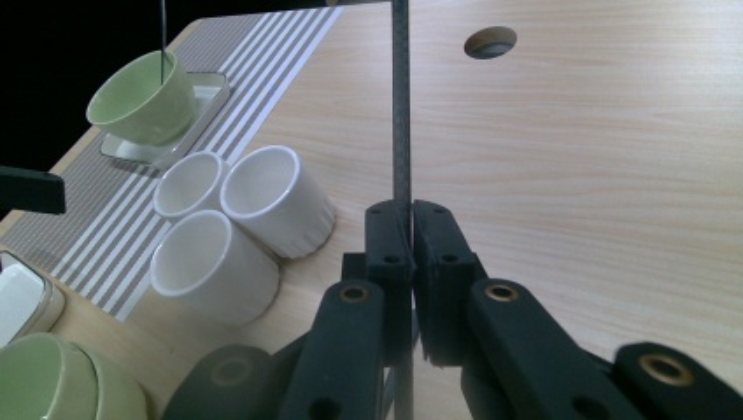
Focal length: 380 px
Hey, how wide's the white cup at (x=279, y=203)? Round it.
Approximately 0.06 metres.

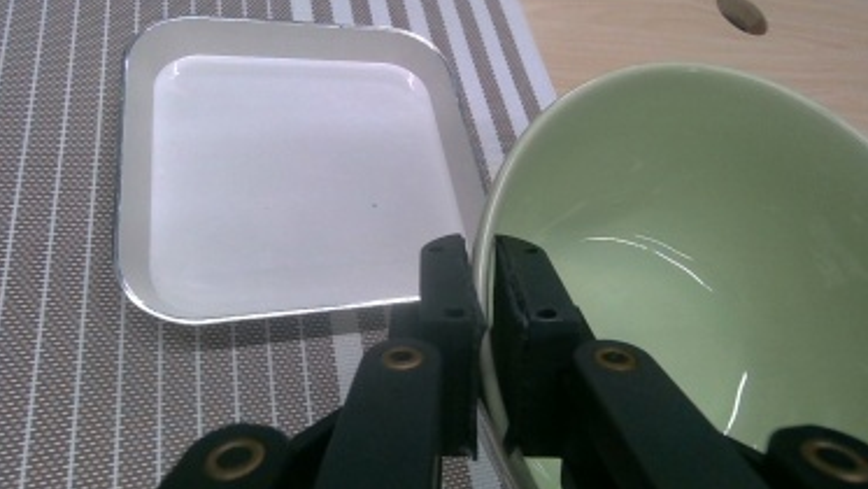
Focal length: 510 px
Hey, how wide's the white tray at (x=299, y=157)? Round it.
Approximately 0.15 metres.

